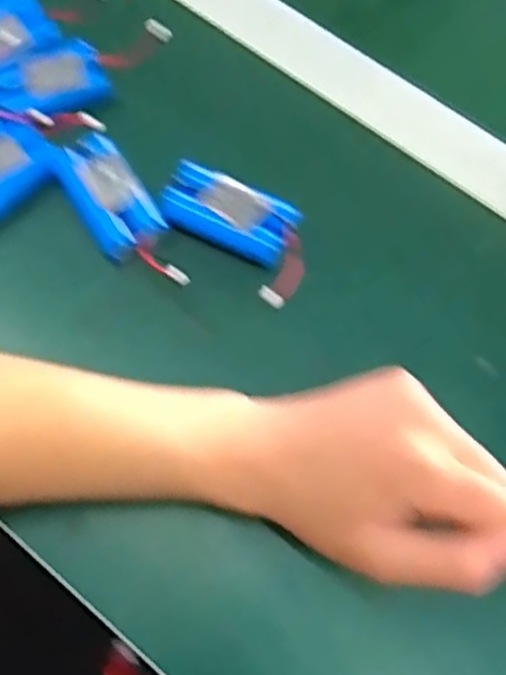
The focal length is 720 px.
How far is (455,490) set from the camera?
0.275m

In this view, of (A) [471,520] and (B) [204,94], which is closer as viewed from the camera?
(A) [471,520]

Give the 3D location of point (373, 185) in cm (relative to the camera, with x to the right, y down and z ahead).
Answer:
(6.7, -8.5, 40.9)

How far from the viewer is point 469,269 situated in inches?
16.27

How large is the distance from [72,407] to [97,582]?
90mm

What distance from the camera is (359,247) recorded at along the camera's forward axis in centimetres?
41.0

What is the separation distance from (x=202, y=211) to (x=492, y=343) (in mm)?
180

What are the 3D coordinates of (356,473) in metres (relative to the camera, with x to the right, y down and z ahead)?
(0.040, 0.053, 0.283)

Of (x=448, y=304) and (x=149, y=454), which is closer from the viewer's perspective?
(x=149, y=454)

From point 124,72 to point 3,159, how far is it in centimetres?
8.7

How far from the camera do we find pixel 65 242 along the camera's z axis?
414 mm

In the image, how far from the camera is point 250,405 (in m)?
0.330

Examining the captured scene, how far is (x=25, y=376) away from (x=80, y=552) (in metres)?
0.092

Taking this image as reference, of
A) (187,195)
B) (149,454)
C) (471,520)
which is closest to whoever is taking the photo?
(471,520)

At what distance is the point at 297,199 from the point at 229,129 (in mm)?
57

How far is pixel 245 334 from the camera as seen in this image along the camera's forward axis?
16.07 inches

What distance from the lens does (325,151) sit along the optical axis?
412 mm

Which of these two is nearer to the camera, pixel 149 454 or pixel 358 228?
pixel 149 454

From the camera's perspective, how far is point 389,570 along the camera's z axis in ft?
0.945

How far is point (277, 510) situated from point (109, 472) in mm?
77

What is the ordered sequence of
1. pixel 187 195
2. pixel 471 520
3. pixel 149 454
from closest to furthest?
pixel 471 520
pixel 149 454
pixel 187 195

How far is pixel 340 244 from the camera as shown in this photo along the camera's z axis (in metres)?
0.409

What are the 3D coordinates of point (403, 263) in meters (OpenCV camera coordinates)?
(0.085, -0.042, 0.413)
